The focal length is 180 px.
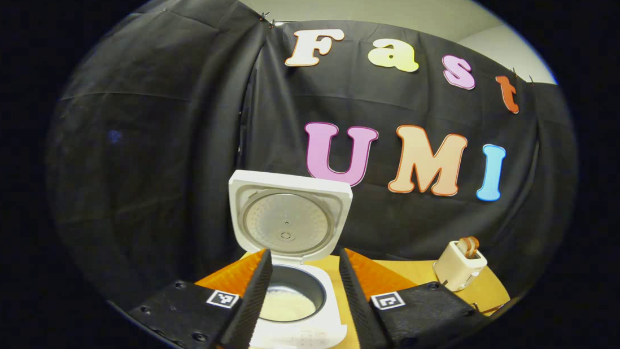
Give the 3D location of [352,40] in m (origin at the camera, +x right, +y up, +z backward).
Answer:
(0.194, 0.699, -0.589)

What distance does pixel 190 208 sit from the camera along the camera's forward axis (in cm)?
57.1

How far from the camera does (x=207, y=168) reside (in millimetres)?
622

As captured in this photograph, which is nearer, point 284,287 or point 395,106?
point 284,287

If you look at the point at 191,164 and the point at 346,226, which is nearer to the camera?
the point at 191,164

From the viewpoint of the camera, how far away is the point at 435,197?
612mm

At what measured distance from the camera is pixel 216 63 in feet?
1.615

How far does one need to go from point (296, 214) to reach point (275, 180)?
89mm

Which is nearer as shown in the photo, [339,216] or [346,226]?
[339,216]

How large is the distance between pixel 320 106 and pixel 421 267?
2.893 feet

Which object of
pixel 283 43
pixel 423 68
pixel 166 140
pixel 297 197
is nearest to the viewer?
pixel 297 197

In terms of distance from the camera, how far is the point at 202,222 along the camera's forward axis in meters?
0.632

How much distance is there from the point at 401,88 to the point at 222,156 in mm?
793

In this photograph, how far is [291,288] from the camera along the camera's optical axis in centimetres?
36.6

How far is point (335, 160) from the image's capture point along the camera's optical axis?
27.99 inches

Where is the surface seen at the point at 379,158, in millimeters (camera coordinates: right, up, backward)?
(266, 70, -654)

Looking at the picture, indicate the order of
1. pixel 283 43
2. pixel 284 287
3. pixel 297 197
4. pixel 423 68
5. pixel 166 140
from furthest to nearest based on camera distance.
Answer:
pixel 283 43
pixel 423 68
pixel 166 140
pixel 284 287
pixel 297 197

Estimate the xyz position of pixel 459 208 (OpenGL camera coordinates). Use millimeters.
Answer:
(659, -170, -579)

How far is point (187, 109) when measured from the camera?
1.528 ft

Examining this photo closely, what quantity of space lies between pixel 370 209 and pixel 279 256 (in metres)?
0.458

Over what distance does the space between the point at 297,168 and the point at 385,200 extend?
15.43 inches

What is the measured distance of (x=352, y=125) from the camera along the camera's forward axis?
2.184ft

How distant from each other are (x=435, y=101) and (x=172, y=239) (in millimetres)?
1195
